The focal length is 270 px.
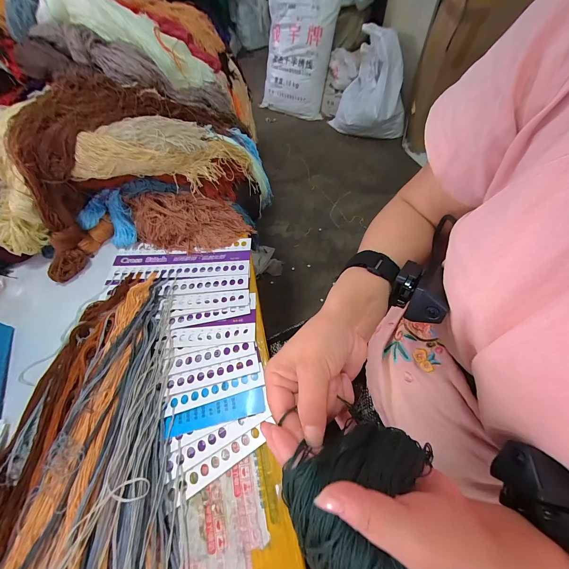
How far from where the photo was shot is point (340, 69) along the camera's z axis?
1331 millimetres

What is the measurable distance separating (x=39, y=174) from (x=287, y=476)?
495mm

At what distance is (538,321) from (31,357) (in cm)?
56.8

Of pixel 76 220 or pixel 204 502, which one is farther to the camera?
pixel 76 220

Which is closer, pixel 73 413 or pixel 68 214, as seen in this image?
pixel 73 413

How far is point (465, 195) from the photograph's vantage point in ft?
0.814

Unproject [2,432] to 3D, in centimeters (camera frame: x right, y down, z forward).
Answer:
(-34.2, 18.0, 32.6)

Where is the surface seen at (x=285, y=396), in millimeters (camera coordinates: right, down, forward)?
(1, 84, 201)

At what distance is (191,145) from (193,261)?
0.596 feet

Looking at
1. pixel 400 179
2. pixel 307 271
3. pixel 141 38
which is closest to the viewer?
pixel 141 38

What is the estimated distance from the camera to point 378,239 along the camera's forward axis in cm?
31.0

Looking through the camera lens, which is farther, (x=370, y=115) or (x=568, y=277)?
(x=370, y=115)

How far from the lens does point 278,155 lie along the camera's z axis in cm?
139.5

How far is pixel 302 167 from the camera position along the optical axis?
1.394 meters

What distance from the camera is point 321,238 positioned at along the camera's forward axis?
1.222 m

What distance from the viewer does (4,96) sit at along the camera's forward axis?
0.485 meters

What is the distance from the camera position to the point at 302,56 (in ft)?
4.222

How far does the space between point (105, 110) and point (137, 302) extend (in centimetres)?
28.6

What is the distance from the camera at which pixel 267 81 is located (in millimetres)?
1360

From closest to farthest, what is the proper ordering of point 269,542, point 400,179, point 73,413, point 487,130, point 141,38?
1. point 487,130
2. point 269,542
3. point 73,413
4. point 141,38
5. point 400,179

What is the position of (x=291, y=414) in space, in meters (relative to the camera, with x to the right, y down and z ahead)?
(0.005, 0.094, 0.194)

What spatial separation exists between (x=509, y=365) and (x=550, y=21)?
0.690 feet

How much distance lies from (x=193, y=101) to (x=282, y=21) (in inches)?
34.22
